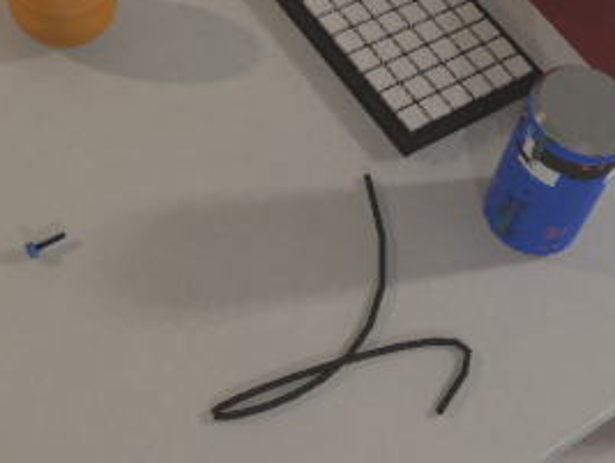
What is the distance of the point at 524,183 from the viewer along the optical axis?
67.3 centimetres

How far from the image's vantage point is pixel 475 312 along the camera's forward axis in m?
0.701

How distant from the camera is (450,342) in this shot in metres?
0.684

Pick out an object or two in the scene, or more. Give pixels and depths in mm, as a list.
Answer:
- can (558, 160): 638 mm

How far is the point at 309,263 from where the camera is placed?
706 millimetres

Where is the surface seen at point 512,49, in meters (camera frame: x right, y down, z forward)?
(0.147, -0.131, 0.798)

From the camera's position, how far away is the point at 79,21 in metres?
0.730

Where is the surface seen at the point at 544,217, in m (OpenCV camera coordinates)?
(0.145, -0.008, 0.685)

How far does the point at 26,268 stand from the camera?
2.238 ft

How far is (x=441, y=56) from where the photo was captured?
0.786 meters

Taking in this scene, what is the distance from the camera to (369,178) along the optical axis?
0.739 m
